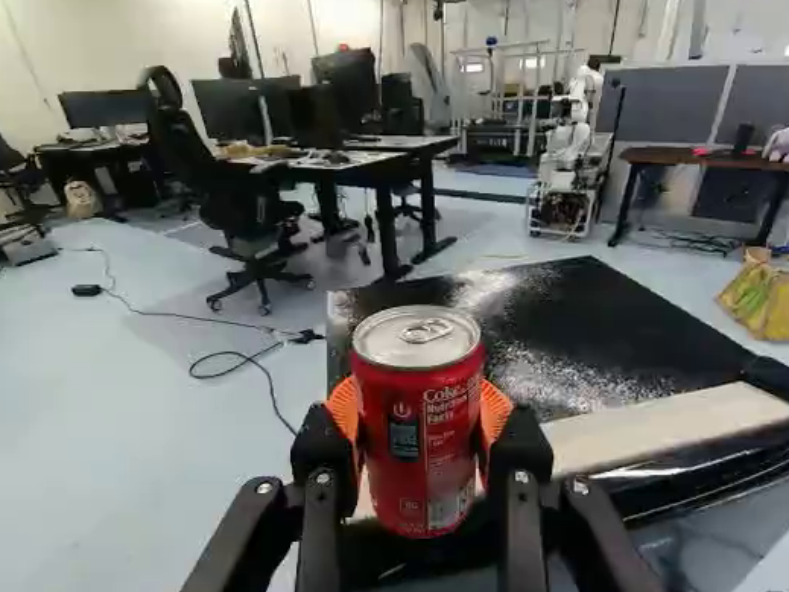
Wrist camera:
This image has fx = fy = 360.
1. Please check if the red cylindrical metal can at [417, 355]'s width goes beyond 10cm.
No.
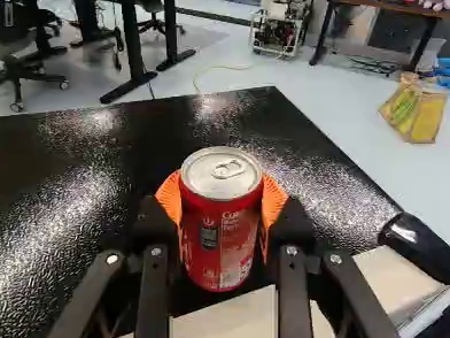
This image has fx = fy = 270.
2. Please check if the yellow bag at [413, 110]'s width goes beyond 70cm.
No.
